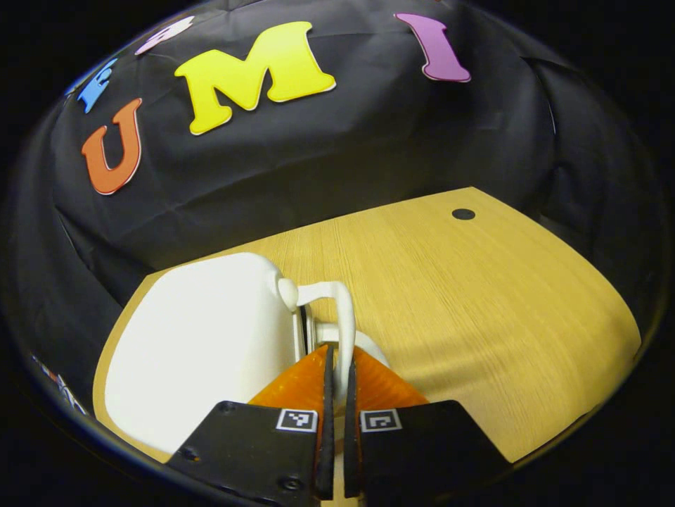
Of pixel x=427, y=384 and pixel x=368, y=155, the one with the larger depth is pixel x=368, y=155.
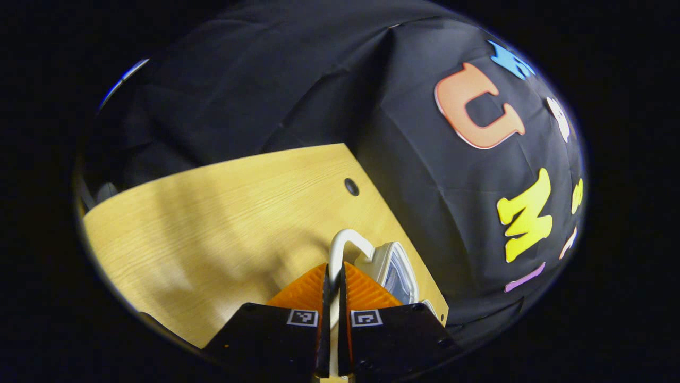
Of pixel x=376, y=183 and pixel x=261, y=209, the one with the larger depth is pixel x=376, y=183.
